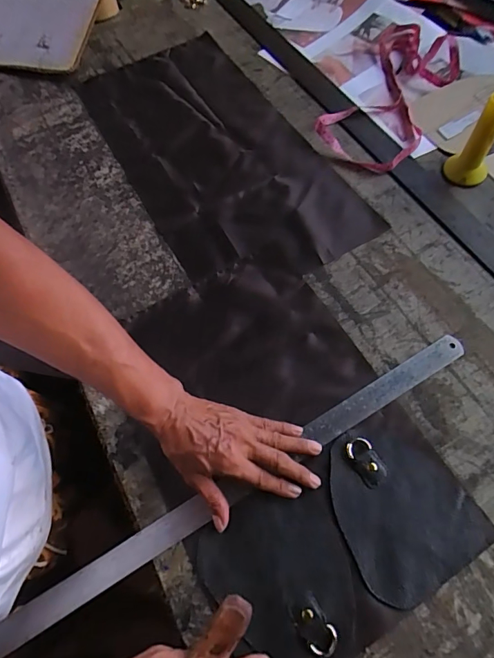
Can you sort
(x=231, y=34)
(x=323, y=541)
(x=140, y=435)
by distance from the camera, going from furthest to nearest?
(x=231, y=34) > (x=140, y=435) > (x=323, y=541)

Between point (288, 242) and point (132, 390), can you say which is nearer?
point (132, 390)

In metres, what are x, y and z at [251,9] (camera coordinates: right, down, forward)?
(0.011, -0.727, 0.918)

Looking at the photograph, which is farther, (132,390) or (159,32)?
(159,32)

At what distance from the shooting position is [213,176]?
64.8 cm

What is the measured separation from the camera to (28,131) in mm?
716

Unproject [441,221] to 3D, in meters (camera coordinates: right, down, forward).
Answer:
(0.284, -0.158, 0.607)

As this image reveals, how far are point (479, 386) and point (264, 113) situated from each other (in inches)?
22.33

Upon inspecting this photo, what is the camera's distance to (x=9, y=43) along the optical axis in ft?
2.620

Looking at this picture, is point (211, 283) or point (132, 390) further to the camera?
point (211, 283)

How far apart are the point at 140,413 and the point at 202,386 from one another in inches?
4.51

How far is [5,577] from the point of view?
0.426 metres

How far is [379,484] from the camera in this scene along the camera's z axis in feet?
1.461

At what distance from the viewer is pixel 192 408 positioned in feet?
1.395

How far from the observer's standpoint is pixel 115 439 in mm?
473

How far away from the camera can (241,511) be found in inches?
17.23

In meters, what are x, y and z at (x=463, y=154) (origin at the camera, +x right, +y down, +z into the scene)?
(0.316, -0.255, 0.601)

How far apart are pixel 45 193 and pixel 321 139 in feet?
1.476

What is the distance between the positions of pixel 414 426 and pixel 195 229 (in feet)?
1.266

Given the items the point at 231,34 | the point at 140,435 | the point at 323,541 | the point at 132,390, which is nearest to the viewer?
the point at 132,390

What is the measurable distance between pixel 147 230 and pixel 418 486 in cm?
47.6

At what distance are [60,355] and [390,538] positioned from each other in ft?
1.179

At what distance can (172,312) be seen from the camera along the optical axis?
54.2cm
